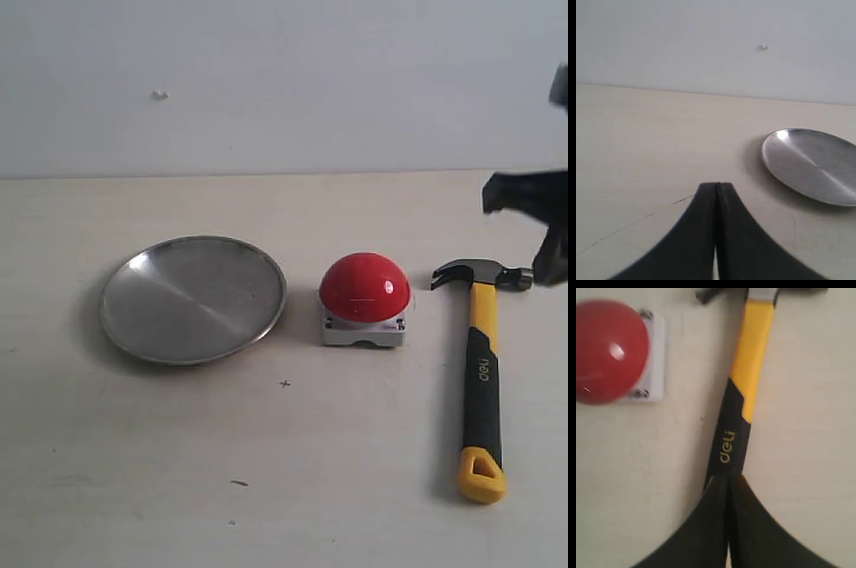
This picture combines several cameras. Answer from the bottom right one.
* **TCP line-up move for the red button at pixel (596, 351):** left: 10.1 cm / up: 4.2 cm
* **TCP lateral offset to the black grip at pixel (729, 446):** right: 0.4 cm
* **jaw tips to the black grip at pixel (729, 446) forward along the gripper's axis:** 11.9 cm
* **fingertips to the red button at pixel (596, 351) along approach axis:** 13.1 cm
